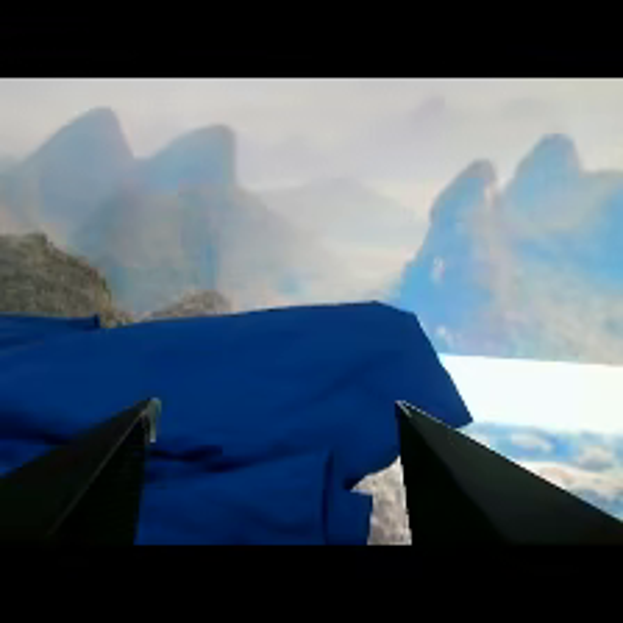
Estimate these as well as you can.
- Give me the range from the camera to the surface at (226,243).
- 51.7 cm, roughly.
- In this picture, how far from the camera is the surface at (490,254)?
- Roughly 47.5 cm.
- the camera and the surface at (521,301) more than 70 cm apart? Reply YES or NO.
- NO
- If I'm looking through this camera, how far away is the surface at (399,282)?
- Somewhere near 49.7 cm.
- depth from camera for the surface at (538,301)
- I'd say 47.3 cm.
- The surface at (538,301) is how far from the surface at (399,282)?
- 10.2 cm or so.
